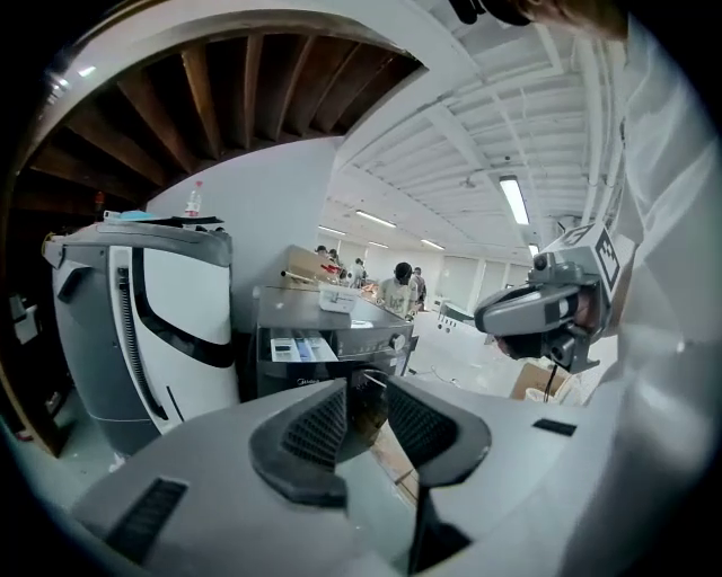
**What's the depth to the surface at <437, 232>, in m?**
4.650

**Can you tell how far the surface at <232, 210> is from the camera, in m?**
1.256

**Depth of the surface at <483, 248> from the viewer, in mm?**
4472

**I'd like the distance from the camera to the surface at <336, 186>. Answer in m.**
3.244

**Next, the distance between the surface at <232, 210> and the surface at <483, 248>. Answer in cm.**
582.5

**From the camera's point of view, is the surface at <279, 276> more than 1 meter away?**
yes

